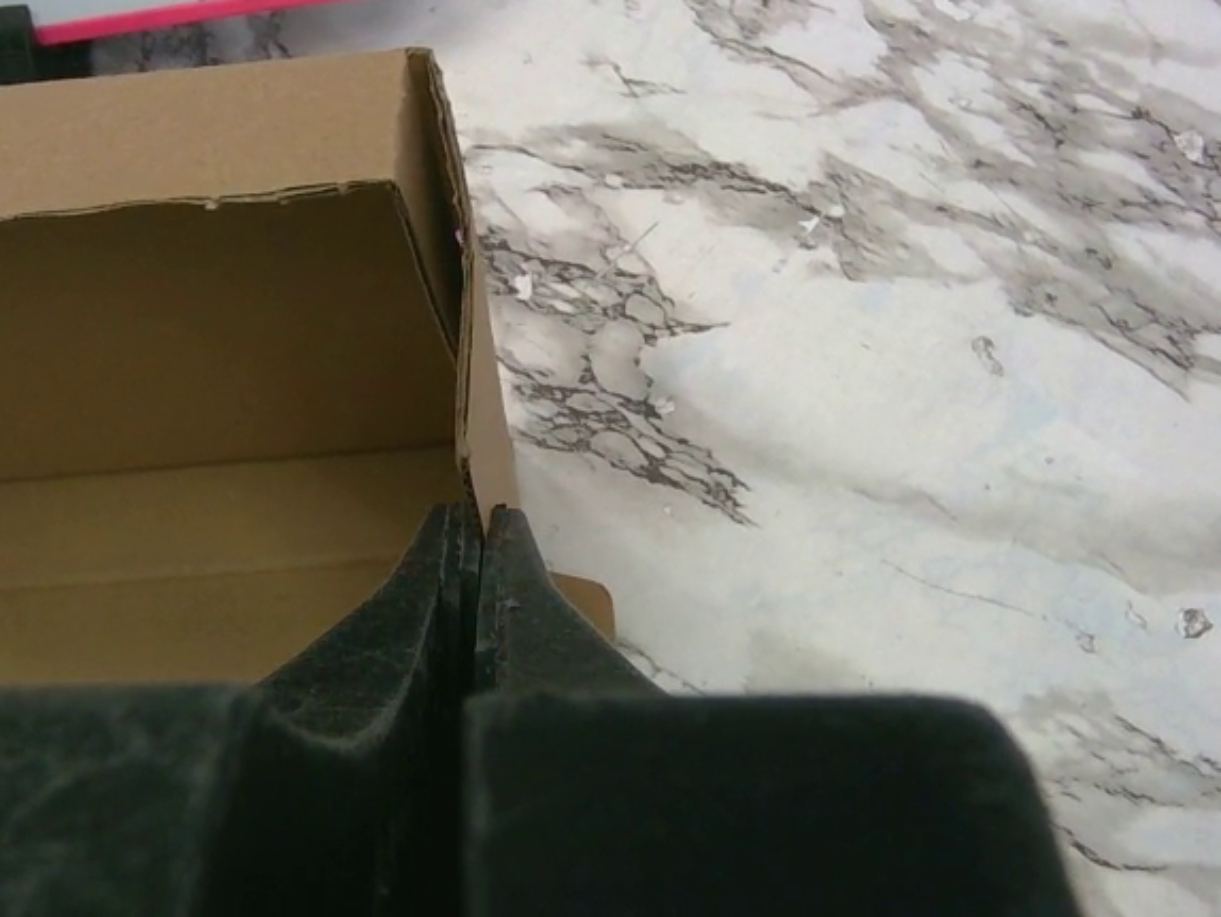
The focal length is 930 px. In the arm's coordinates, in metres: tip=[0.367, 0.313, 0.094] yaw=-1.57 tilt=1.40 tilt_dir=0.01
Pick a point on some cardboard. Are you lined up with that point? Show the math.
Cardboard: pixel (58, 379)
Where the gripper would land if lowered straight down: (523, 661)
Offset right in the picture ≈ -0.090 m
Offset up in the picture ≈ 0.042 m
Picture right, in the arm's axes = (cos(yaw), sin(yaw)) = (cos(-1.57), sin(-1.57)) = (0.001, -1.000)
Picture up, in the arm's axes = (-sin(yaw), cos(yaw)) = (1.000, 0.001)
Move = offset right × picture right + offset up × picture up = -0.090 × (0.001, -1.000) + 0.042 × (1.000, 0.001) = (0.042, 0.090) m
New position = tip + move = (0.367, 0.313) + (0.042, 0.090) = (0.409, 0.403) m
Length of the move = √(0.042² + 0.090²) = 0.099 m
Lined up (within 0.02 m)? 0.099 ≥ 0.02, so no
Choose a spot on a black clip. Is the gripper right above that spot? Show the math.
Black clip: pixel (26, 60)
Where the gripper would land if lowered straight down: (523, 661)
Offset right in the picture ≈ -0.151 m
Offset up in the picture ≈ 0.181 m
Picture right, in the arm's axes = (cos(yaw), sin(yaw)) = (cos(-1.57), sin(-1.57)) = (0.001, -1.000)
Picture up, in the arm's axes = (-sin(yaw), cos(yaw)) = (1.000, 0.001)
Move = offset right × picture right + offset up × picture up = -0.151 × (0.001, -1.000) + 0.181 × (1.000, 0.001) = (0.181, 0.151) m
New position = tip + move = (0.367, 0.313) + (0.181, 0.151) = (0.548, 0.464) m
Length of the move = √(0.181² + 0.151²) = 0.236 m
Lined up (within 0.02 m)? 0.236 ≥ 0.02, so no
